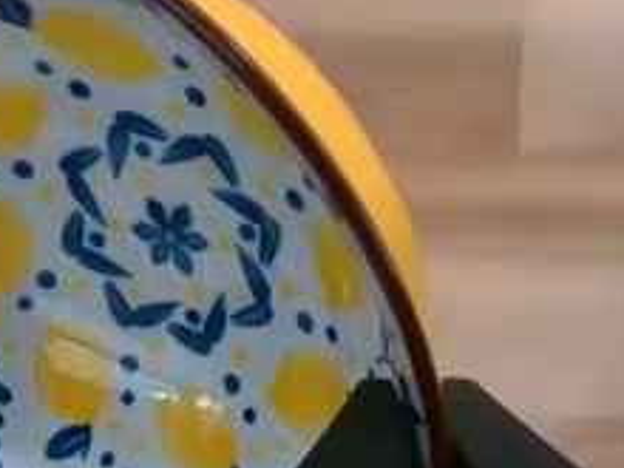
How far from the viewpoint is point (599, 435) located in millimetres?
274

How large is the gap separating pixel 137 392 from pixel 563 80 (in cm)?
15.9

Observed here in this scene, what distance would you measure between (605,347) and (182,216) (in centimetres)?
16.9

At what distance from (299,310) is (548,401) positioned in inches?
6.38

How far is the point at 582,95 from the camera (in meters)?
0.258

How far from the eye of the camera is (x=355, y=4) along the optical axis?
26.5 centimetres

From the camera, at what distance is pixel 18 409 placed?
0.157 metres

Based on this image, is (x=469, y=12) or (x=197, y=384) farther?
(x=469, y=12)

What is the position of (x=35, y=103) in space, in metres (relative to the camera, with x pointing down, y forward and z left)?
(-0.019, 0.140, 0.041)

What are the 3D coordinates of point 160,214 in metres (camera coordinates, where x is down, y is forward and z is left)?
(-0.003, 0.144, 0.023)

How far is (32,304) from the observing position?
15.6 cm

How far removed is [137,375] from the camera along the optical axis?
0.509 feet

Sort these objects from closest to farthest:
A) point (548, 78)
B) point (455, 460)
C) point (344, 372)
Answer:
point (455, 460)
point (344, 372)
point (548, 78)

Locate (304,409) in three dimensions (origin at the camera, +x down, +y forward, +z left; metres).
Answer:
(0.026, 0.137, 0.001)

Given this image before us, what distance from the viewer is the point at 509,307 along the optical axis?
0.272 meters

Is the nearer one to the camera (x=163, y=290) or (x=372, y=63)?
(x=163, y=290)

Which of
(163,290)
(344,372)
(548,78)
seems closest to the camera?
(344,372)

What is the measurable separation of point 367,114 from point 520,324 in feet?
0.251

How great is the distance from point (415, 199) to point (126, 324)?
13.6 centimetres

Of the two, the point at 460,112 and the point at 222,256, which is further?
the point at 460,112

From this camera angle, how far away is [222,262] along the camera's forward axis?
0.465ft

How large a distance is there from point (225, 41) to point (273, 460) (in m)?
0.072

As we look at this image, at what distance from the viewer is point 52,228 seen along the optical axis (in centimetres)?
15.1
